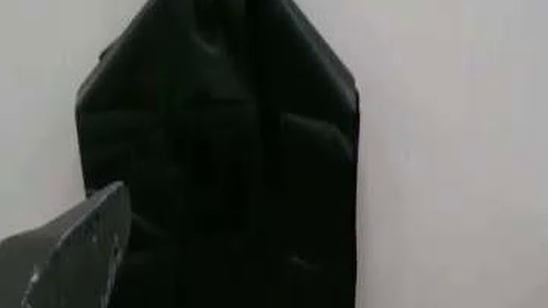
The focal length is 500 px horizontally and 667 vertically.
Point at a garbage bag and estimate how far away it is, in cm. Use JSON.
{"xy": [218, 106], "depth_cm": 51.9}
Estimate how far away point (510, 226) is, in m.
0.534
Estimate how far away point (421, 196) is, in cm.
53.8
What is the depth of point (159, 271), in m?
0.561
